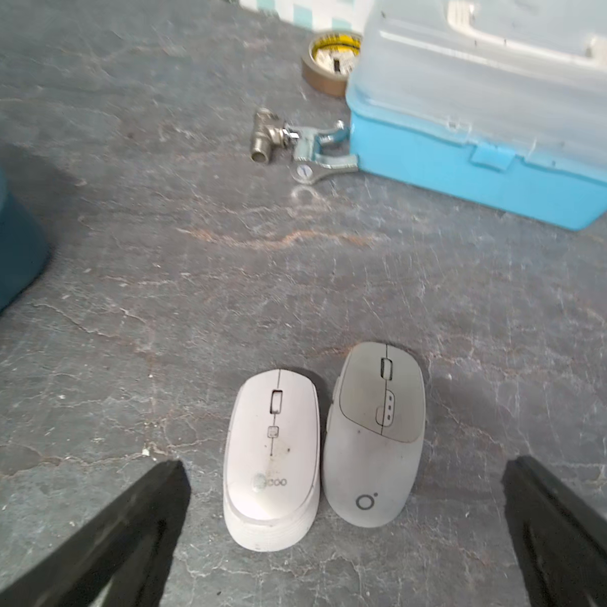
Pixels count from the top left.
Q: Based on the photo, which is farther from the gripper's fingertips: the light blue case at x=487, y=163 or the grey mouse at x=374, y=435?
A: the light blue case
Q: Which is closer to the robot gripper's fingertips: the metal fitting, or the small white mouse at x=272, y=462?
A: the small white mouse
